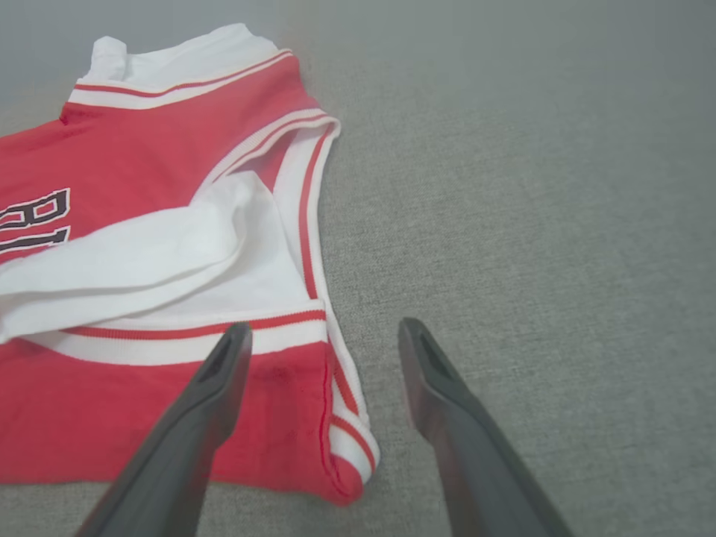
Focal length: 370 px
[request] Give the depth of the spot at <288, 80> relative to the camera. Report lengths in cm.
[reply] 20.8 cm.
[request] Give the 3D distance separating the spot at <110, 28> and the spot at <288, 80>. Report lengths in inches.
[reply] 25.1 in.
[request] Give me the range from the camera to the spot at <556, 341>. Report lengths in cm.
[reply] 12.3 cm.
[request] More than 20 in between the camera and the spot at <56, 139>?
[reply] No.
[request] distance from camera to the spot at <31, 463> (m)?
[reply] 0.116 m.
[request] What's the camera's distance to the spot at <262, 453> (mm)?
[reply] 110 mm.
